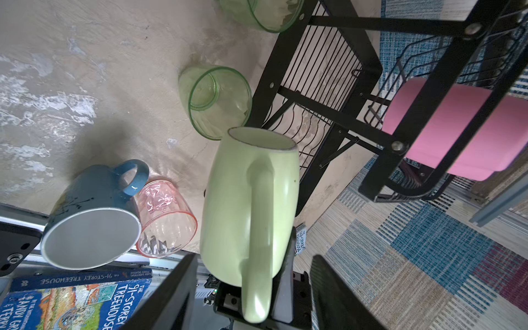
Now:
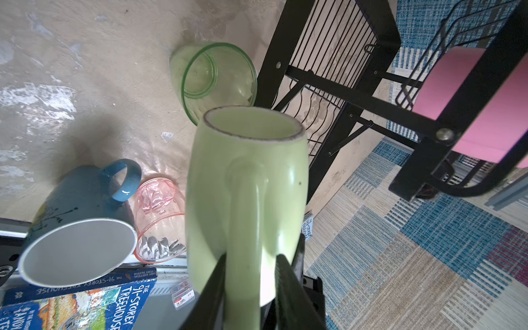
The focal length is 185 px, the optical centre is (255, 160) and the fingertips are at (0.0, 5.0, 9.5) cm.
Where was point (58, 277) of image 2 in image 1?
[72, 259]
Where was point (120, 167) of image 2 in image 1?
[130, 166]
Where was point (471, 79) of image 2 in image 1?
[416, 103]
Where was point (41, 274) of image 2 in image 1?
[58, 255]
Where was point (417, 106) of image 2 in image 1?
[385, 123]
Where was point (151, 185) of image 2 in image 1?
[154, 186]
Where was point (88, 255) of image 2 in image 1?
[96, 243]
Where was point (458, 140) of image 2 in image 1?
[407, 150]
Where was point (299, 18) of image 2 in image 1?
[291, 45]
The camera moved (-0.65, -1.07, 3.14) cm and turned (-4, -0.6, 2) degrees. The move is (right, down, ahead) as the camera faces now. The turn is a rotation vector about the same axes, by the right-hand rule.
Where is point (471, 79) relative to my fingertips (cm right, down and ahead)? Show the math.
Same point in image 1: (416, 103)
Lens distortion: small
With the camera's turn undone = (416, 103) rotated by (4, 0.6, -2) degrees = (421, 82)
Parallax in x = 421 - 471 = -50 px
Pixels from centre = 421 - 255 = 166 px
Depth = (focal length * move right - pixels from centre * move ahead) / parallax = (185 * (-0.65) - 166 * 3.14) / (-50) = (-120.25 - 521.24) / (-50) = -641.49 / (-50) = 12.8 cm
Right of the camera: about 15.0 cm
Down from the camera: about -5.3 cm
From the fingertips = (right, down, depth) - fingertips = (15.0, -5.3, 12.8) - (0.0, 5.0, 9.5) = (15.0, -10.3, 3.3) cm
Is that point where the fingertips would close? no
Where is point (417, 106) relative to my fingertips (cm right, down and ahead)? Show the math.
Same point in image 1: (385, 123)
Lens distortion: small
With the camera's turn undone = (385, 123) rotated by (4, 0.6, -2) degrees = (389, 104)
Parallax in x = 389 - 417 = -28 px
Pixels from centre = 389 - 255 = 134 px
Depth = (focal length * move right - pixels from centre * move ahead) / parallax = (185 * (-0.65) - 134 * 3.14) / (-28) = (-120.25 - 420.76) / (-28) = -541.01 / (-28) = 19.3 cm
Right of the camera: about 17.1 cm
Down from the camera: about -5.3 cm
From the fingertips = (right, down, depth) - fingertips = (17.1, -5.3, 19.3) - (0.0, 5.0, 9.5) = (17.1, -10.3, 9.8) cm
Is that point where the fingertips would close? no
